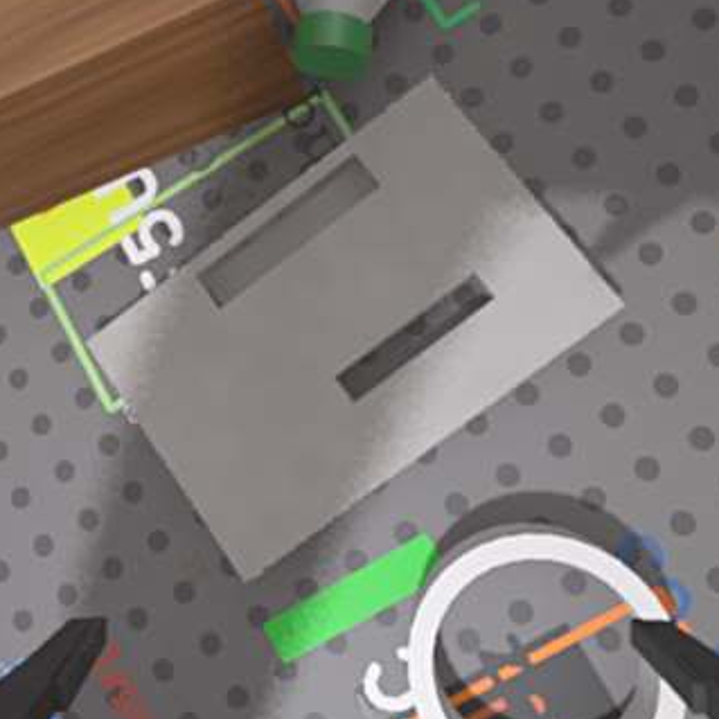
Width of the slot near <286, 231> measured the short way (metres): 0.018
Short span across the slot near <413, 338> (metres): 0.013
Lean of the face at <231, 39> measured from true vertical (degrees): 0
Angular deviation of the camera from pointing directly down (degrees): 6
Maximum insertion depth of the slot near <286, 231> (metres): 0.013
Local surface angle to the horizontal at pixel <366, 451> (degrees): 0
